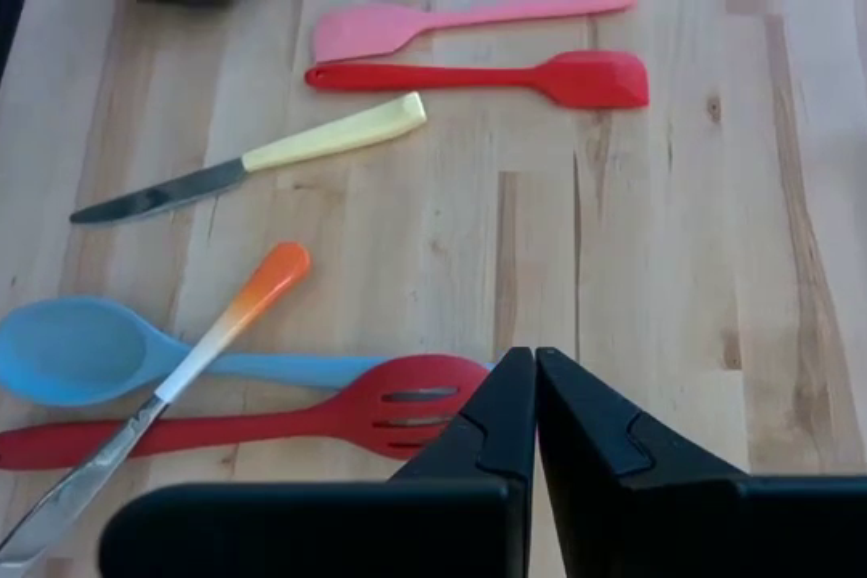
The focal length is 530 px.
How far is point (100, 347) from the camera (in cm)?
27.2
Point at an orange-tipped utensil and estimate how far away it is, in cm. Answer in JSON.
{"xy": [48, 521], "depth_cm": 24.8}
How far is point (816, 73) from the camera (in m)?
0.32
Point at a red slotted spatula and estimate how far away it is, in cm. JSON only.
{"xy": [590, 79], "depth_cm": 31.3}
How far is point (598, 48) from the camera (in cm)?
32.4
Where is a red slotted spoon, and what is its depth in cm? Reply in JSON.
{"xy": [387, 415], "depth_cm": 25.2}
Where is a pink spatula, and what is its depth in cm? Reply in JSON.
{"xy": [362, 31], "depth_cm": 32.5}
